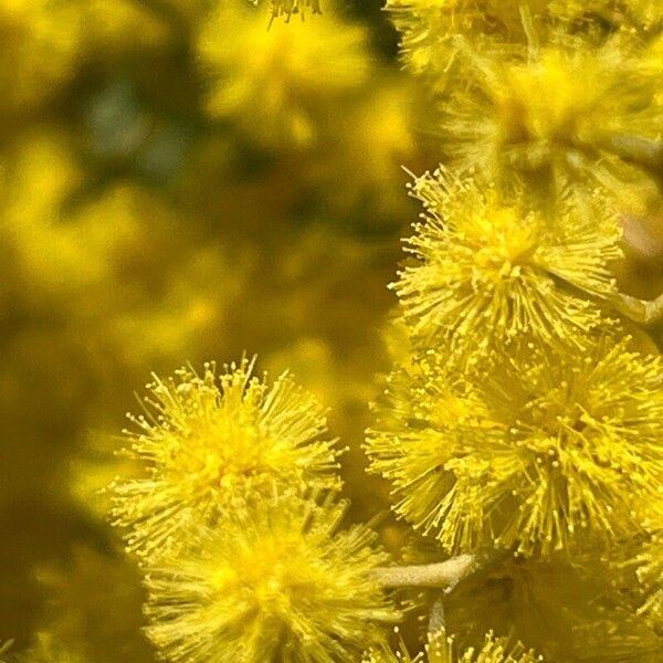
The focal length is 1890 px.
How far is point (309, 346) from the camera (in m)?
0.08
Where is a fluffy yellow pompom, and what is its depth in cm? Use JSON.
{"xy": [218, 452], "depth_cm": 6.7}
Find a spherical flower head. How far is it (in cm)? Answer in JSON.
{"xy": [272, 590], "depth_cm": 6.5}
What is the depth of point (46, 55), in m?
0.08
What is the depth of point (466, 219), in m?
0.07
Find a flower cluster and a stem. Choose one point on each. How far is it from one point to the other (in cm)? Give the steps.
Flower cluster: pixel (246, 525), depth ≈ 6.6 cm
Stem: pixel (428, 574), depth ≈ 6.8 cm
Offset across the image ≈ 0.7 cm
Depth offset = 6.8 - 6.6 = 0.2 cm
Distance = sqrt(offset across the image^2 + depth offset^2) = sqrt(0.7^2 + 0.2^2) = 0.7 cm
